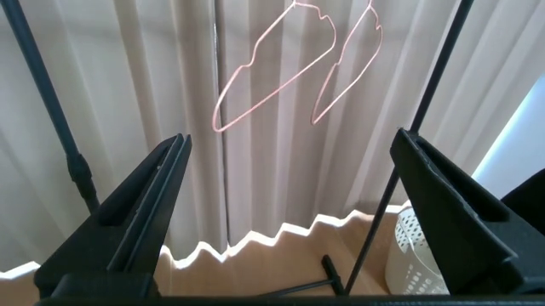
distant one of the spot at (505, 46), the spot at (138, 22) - The spot at (505, 46).
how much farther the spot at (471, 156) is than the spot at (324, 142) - 33 centimeters.
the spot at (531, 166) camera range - 128 centimeters.
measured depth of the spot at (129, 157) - 92 centimeters.
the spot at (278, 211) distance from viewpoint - 129 centimeters.
